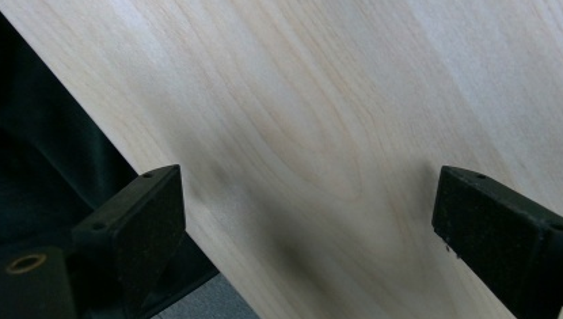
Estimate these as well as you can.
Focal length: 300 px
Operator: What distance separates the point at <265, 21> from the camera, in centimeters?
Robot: 9.5 centimeters
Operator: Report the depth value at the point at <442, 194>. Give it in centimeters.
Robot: 8.4 centimeters
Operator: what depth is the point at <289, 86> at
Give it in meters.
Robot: 0.100 meters
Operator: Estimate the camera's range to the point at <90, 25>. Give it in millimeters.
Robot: 101 millimeters
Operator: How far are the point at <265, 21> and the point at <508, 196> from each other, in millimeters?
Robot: 83 millimeters
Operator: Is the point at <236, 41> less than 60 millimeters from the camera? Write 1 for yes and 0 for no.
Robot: 0
